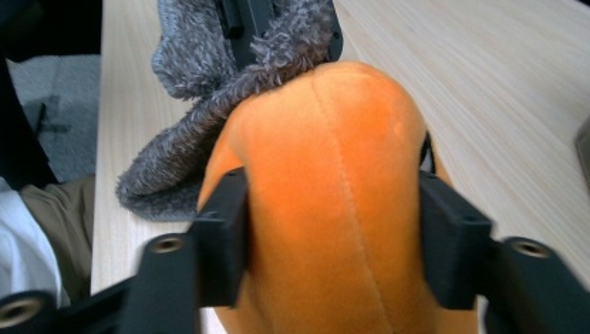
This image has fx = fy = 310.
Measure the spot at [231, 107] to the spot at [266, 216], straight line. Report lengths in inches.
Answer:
2.4
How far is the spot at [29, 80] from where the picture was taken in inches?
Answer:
52.7
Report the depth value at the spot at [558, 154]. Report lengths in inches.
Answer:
9.8
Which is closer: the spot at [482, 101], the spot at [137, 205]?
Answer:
spot at [137, 205]
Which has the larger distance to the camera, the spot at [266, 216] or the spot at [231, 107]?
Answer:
spot at [231, 107]
